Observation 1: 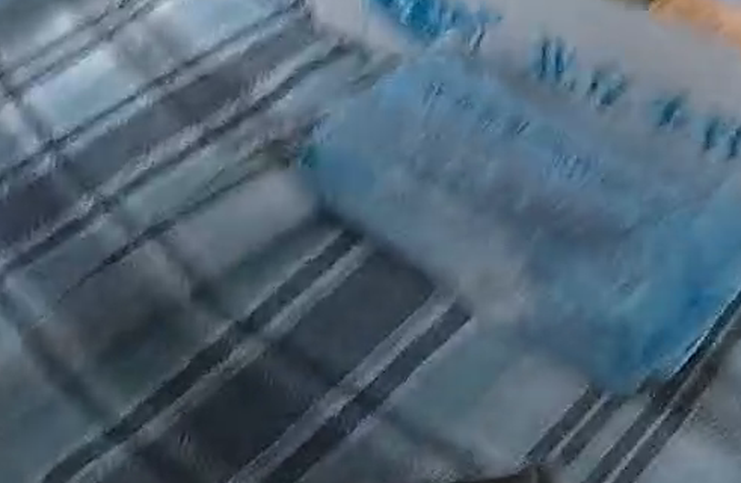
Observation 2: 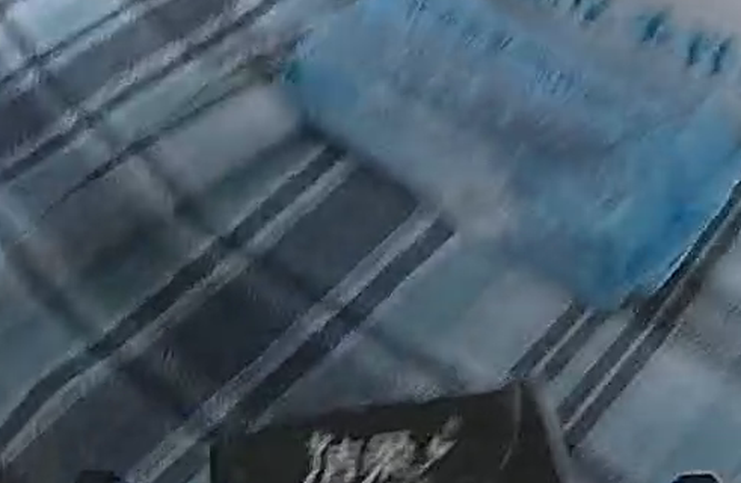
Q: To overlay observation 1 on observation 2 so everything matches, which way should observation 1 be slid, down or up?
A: up
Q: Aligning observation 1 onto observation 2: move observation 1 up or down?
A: up
